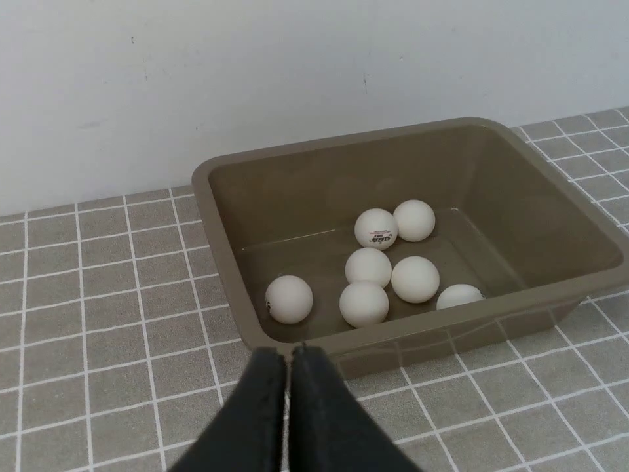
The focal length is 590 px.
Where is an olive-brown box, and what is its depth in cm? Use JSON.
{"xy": [613, 269], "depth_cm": 41.4}
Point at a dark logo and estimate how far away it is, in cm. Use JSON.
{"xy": [378, 238], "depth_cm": 54.7}
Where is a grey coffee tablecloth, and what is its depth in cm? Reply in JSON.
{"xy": [50, 314], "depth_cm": 49.6}
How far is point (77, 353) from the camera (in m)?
0.47
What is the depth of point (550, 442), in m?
0.42
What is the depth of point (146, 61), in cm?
52.9
